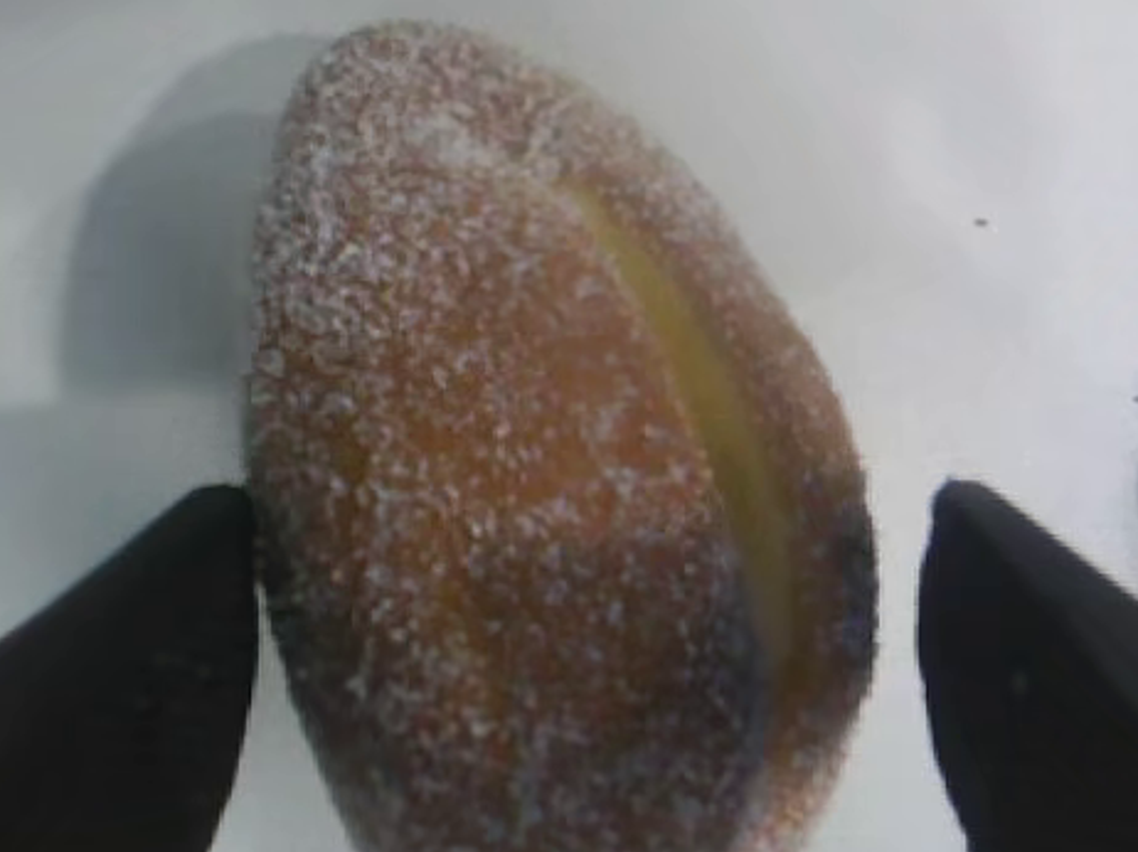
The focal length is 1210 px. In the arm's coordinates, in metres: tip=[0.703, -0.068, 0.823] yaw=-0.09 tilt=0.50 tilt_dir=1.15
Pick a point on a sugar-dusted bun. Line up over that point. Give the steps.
Sugar-dusted bun: pixel (545, 488)
Going straight down, the gripper lands at: (591, 570)
Gap right in the image ≈ -0.008 m
Gap up in the image ≈ 0.010 m
Image right, in the arm's axes = (cos(yaw), sin(yaw)) = (cos(-0.09), sin(-0.09)) = (0.996, -0.090)
Image up, in the arm's axes = (-sin(yaw), cos(yaw)) = (0.090, 0.996)
Move = gap right × image right + gap up × image up = -0.008 × (0.996, -0.090) + 0.010 × (0.090, 0.996) = (-0.007, 0.011) m
New position = tip + move = (0.703, -0.068) + (-0.007, 0.011) = (0.696, -0.057) m
Length of the move = √((-0.007)² + 0.011²) = 0.013 m
Lined up already (within 0.02 m)? 0.013 < 0.02, so yes
